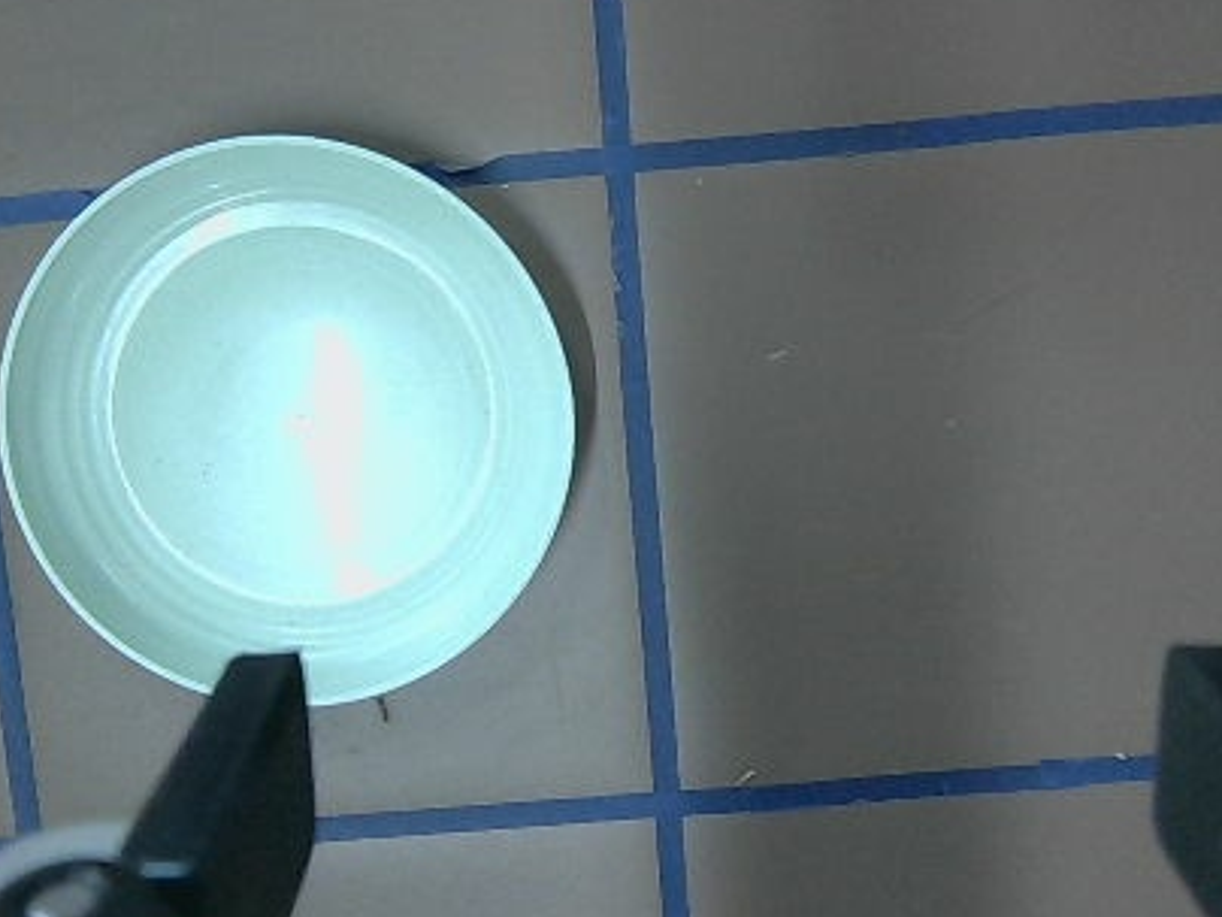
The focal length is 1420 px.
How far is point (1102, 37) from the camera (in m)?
0.49
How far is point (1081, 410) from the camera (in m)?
0.50
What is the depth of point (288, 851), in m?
0.14
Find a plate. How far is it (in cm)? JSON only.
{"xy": [285, 379], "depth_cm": 50.0}
